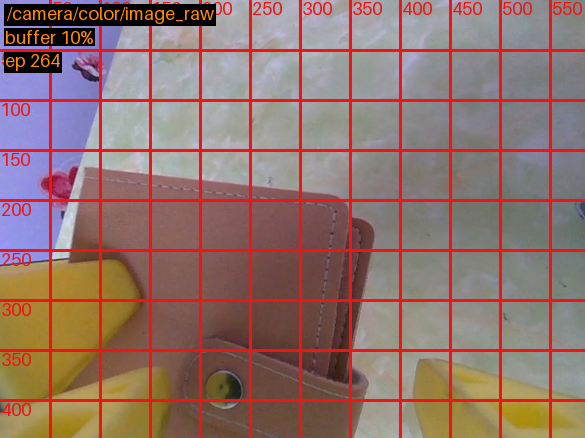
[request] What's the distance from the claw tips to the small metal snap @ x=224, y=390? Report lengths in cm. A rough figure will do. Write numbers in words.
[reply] Two centimetres.
